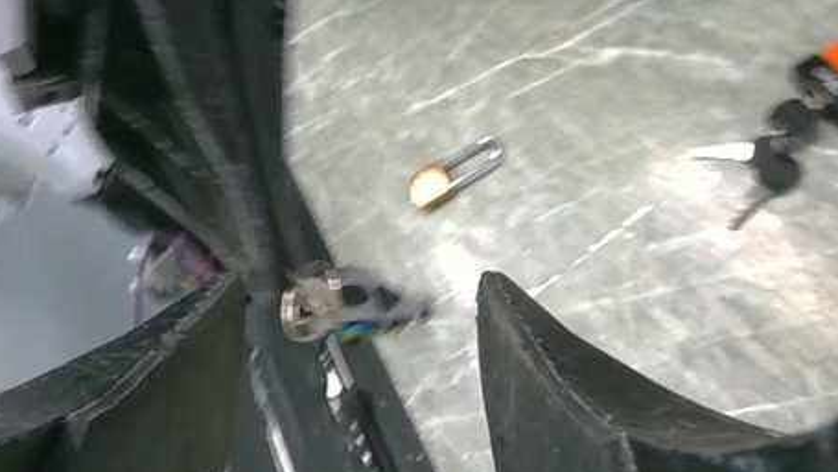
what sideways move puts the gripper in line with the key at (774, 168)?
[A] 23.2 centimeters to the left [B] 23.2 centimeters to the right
B
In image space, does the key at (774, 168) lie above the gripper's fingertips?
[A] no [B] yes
B
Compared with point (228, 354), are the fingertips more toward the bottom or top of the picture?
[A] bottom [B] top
B
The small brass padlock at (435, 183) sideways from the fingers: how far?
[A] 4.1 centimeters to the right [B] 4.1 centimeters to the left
A
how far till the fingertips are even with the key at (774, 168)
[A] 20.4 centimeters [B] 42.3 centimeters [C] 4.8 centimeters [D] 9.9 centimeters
A
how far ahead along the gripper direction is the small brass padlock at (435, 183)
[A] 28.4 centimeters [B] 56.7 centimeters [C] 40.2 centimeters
A
